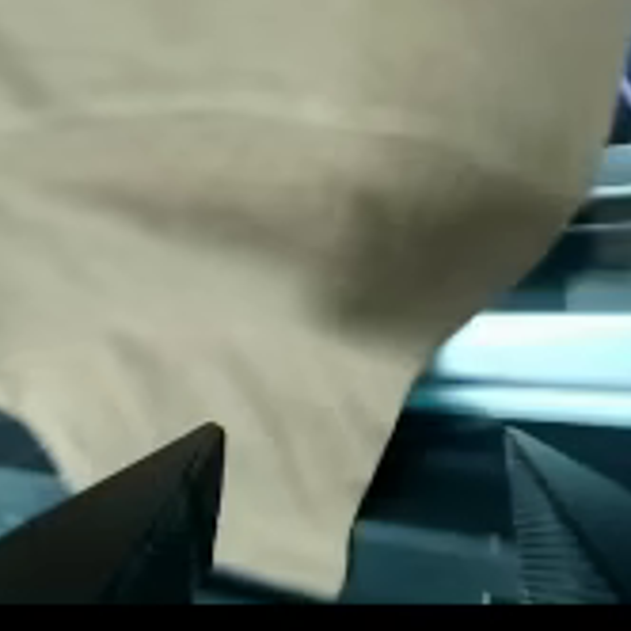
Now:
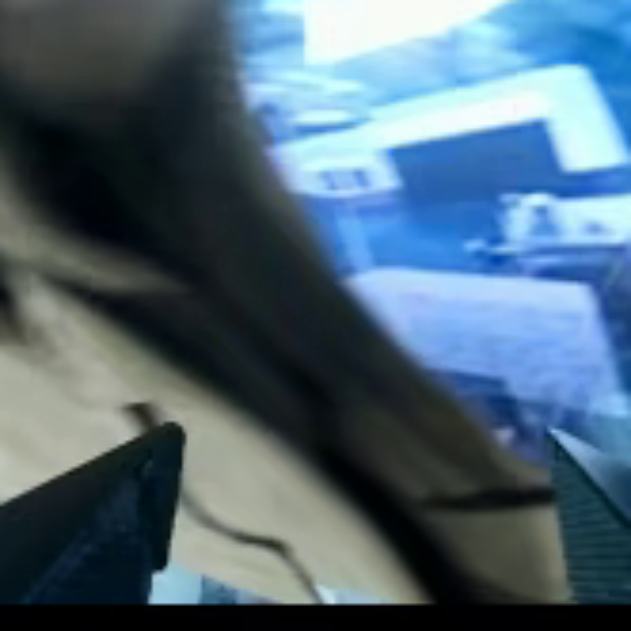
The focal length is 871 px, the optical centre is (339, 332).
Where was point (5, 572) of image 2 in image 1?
on the gripper
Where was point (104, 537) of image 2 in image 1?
on the gripper
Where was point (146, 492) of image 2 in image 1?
on the gripper
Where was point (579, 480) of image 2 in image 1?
on the gripper
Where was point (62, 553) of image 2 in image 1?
on the gripper
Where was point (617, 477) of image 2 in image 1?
on the gripper
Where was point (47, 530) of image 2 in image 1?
on the gripper
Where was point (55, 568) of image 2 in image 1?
on the gripper
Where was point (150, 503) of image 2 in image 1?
on the gripper
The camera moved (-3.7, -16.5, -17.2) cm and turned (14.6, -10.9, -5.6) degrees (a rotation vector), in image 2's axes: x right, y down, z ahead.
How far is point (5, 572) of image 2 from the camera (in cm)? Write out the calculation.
In image 1: it moves with the camera, so can't triangulate
Depth by eye ≈ 10.4 cm
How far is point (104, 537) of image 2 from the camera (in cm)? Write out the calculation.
In image 1: it moves with the camera, so can't triangulate
Depth by eye ≈ 13.0 cm
